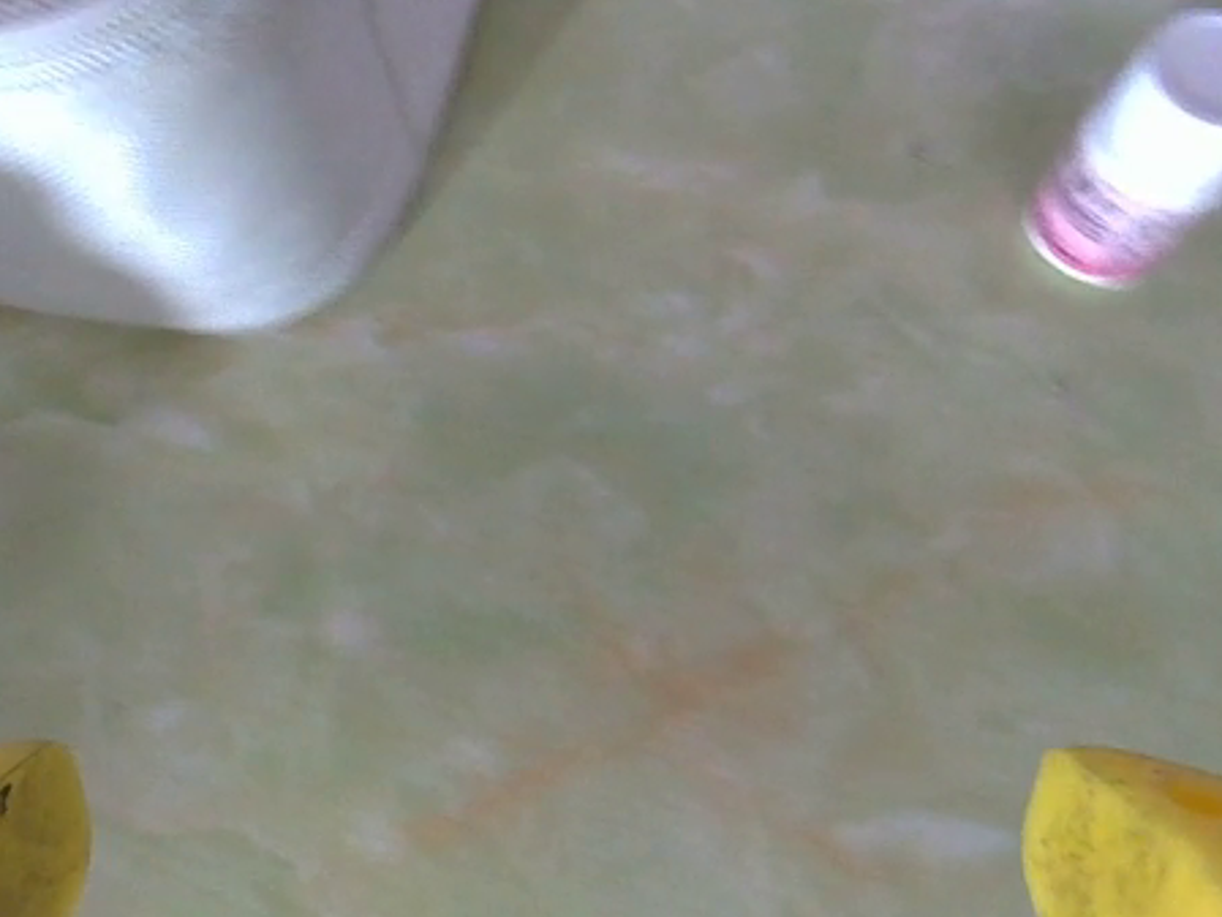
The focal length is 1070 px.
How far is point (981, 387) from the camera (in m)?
0.213
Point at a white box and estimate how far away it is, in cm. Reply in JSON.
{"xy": [25, 20], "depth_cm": 14.3}
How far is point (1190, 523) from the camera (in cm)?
20.1
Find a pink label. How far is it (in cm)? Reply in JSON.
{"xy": [1109, 219], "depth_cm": 20.2}
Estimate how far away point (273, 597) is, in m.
0.203
